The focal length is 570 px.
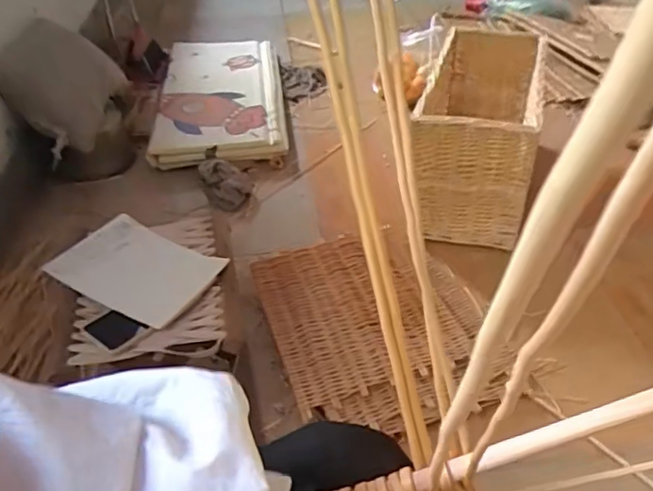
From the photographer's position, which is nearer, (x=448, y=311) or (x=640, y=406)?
(x=640, y=406)

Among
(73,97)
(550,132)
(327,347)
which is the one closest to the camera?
(327,347)

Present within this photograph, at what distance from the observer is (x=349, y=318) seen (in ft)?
3.54

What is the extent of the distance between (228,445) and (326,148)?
1313mm

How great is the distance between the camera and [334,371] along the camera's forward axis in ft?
3.27

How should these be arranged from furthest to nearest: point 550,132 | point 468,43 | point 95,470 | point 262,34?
1. point 262,34
2. point 550,132
3. point 468,43
4. point 95,470

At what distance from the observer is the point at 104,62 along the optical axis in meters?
1.46

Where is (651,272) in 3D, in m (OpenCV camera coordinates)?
(0.663, 0.055, 1.169)

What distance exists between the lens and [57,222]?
1.25 m

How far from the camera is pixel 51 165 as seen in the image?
52.01 inches

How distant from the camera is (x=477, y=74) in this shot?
1514 millimetres

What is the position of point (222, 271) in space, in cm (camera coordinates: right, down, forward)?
(-15.1, 3.8, 83.1)

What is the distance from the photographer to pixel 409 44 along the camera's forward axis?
170.1 centimetres

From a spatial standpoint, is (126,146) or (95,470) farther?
(126,146)

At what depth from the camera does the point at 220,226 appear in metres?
0.94

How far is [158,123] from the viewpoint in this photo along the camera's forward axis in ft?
5.00

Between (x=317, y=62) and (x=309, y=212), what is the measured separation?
2.822 ft

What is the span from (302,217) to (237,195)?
168 millimetres

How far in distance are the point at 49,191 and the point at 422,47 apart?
1.10 meters

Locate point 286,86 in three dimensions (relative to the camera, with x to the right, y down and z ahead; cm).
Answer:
(-12.5, -49.7, 179.2)

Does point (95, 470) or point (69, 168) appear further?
point (69, 168)

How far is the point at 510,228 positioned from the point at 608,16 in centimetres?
124.7

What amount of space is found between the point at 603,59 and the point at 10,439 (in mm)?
1875
